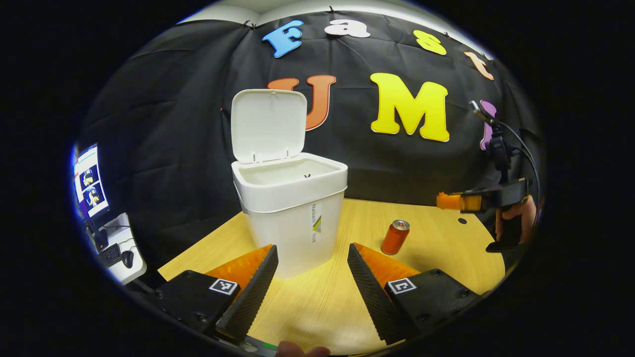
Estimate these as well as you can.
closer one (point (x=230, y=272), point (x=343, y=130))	point (x=230, y=272)
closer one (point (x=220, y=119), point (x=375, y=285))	point (x=375, y=285)
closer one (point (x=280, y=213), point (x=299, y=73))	point (x=280, y=213)
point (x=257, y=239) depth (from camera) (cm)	24.5
